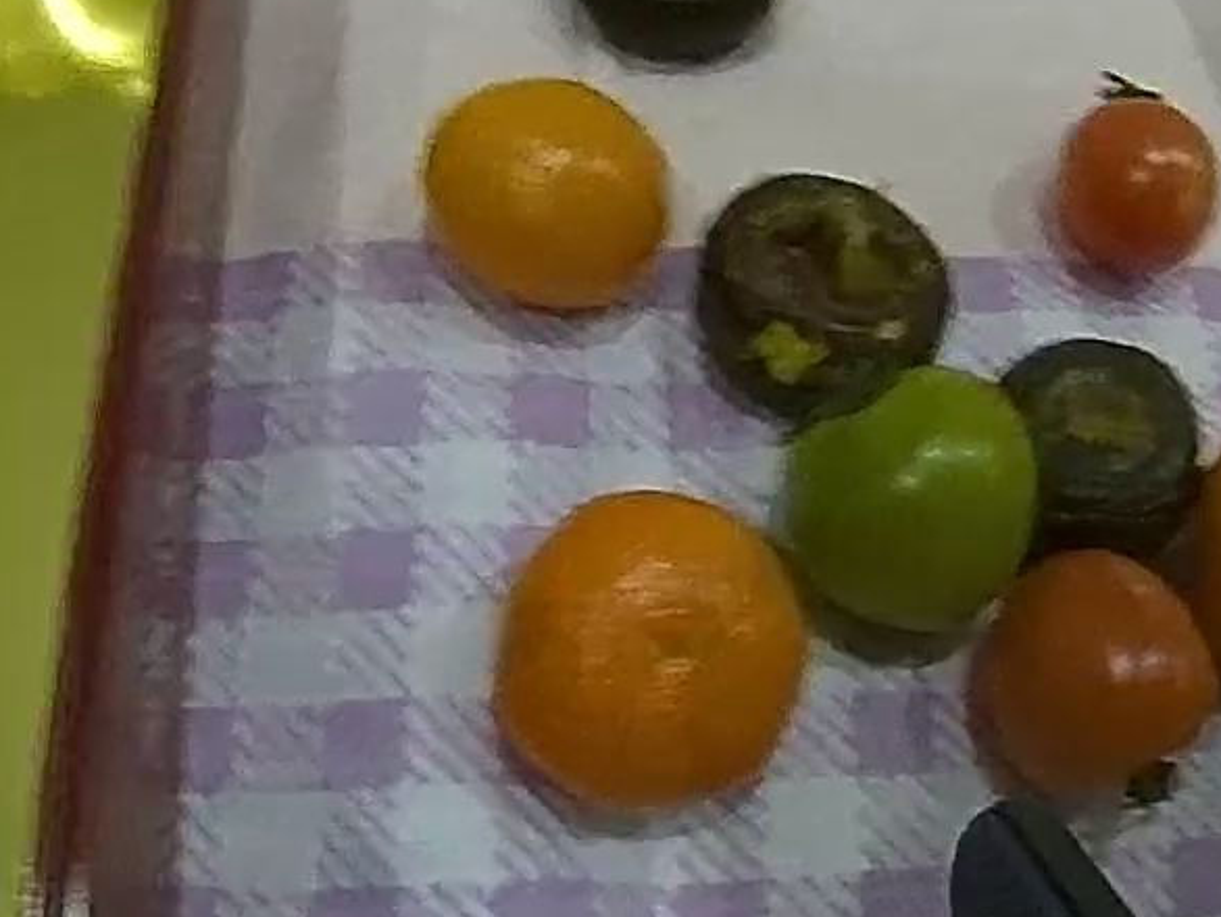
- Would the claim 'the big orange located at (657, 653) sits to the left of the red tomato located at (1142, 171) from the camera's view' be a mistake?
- no
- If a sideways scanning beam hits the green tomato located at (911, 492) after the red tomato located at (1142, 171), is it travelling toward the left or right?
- left
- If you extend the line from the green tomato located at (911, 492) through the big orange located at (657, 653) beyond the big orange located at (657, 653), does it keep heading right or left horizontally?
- left
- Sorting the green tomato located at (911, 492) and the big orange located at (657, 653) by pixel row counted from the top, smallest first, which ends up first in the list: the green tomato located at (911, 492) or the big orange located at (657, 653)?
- the green tomato
